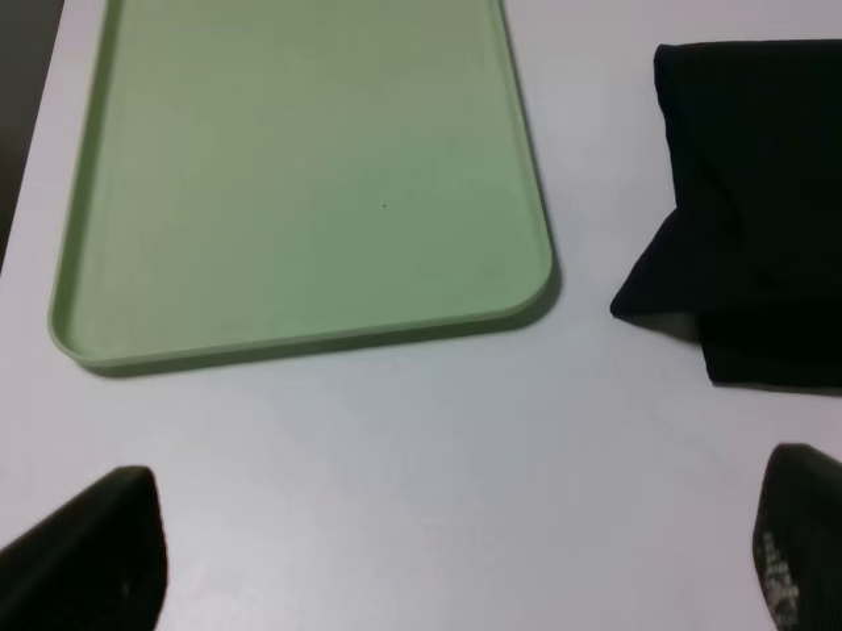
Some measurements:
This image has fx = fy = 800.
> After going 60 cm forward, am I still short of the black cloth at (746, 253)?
no
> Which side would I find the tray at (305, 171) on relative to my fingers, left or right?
left
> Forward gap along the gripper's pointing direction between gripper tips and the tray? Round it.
about 36 cm
